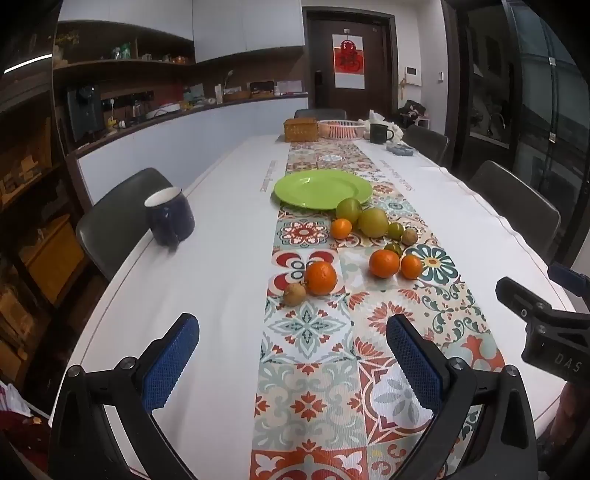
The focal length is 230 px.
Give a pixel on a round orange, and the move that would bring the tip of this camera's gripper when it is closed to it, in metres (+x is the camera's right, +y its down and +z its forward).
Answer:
[320,277], offset (0.033, -0.004, 0.133)

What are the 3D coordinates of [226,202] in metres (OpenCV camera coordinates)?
(-0.156, -0.114, 0.514)

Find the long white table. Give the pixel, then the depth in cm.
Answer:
(207, 280), 31.4 cm

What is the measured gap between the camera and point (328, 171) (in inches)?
22.78

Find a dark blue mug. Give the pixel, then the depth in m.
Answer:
[170, 220], 0.348 m

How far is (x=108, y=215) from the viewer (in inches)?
15.56

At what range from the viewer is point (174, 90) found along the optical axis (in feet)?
5.569

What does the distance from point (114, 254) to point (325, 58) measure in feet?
8.611

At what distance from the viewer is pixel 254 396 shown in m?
0.185

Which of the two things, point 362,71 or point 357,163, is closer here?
point 357,163

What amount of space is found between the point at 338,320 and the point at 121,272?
0.385m

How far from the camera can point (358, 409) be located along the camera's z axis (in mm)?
167

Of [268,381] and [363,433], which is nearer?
[363,433]

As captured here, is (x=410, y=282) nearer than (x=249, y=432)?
No

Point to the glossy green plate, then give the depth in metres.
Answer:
(322,189), 0.521 metres

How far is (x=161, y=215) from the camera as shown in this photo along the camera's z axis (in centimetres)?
34.3

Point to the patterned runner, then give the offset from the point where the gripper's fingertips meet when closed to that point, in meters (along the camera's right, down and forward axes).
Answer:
(317, 368), offset (0.025, 0.083, 0.076)

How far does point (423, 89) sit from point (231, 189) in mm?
2495

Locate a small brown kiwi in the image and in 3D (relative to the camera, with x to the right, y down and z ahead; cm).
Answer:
(295, 293), at (0.3, 4.9, 25.9)

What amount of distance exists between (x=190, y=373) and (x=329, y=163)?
2.269 feet

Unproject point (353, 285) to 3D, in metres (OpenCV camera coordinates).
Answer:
(0.080, 0.046, 0.290)

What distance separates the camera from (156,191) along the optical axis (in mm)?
556

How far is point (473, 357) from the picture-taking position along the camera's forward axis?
179 millimetres
